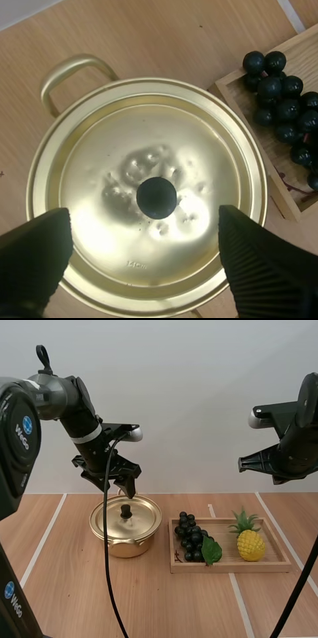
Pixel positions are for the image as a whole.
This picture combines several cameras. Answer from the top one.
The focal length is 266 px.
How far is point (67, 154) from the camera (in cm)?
18.3
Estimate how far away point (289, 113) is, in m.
0.23
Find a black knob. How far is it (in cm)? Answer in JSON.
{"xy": [156, 197], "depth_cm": 16.3}
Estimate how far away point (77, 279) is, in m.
0.18
